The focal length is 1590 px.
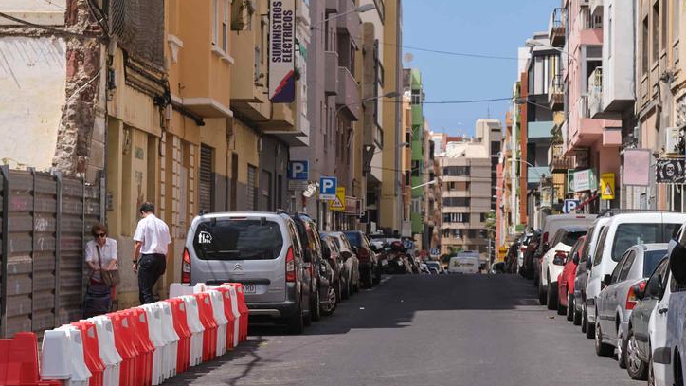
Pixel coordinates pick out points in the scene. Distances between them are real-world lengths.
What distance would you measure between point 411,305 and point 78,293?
1035 centimetres

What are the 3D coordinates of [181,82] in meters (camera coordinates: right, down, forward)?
(-3.40, -2.33, 33.40)

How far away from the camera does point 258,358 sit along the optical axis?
19.1 m

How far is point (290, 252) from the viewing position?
23.9m

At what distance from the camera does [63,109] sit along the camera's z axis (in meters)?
25.2

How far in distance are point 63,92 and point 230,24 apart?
1300 centimetres

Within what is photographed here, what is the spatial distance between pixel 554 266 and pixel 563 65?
49872 mm

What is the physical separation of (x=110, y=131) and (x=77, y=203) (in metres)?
3.98

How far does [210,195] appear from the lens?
3882 cm

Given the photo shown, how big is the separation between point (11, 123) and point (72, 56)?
1.44 meters

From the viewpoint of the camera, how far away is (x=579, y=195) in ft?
240

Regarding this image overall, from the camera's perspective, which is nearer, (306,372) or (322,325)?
(306,372)

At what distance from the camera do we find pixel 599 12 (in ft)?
188

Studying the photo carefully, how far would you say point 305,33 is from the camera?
52731 millimetres

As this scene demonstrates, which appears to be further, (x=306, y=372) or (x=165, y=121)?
(x=165, y=121)

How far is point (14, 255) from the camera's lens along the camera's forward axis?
19514mm

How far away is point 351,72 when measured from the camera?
7337 centimetres

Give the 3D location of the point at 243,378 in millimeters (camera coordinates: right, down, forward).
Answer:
(-1021, 1914, 16469)

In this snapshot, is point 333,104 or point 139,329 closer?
point 139,329

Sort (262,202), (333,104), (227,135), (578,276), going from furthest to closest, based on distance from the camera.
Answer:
(333,104) > (262,202) > (227,135) > (578,276)

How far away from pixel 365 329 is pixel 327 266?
420 centimetres

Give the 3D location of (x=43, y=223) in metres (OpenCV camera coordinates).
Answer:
(-3.97, 0.40, 21.07)

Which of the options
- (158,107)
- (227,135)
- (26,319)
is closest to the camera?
(26,319)
